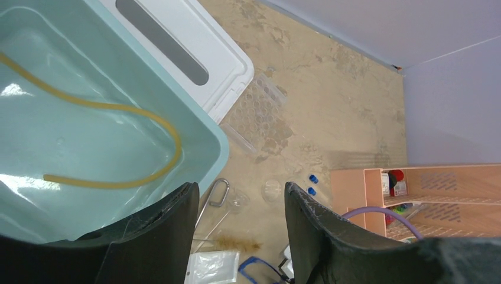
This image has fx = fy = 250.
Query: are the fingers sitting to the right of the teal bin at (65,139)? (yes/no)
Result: yes
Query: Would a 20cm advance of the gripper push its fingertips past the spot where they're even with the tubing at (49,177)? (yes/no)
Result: yes
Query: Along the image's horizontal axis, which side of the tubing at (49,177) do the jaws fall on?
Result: right
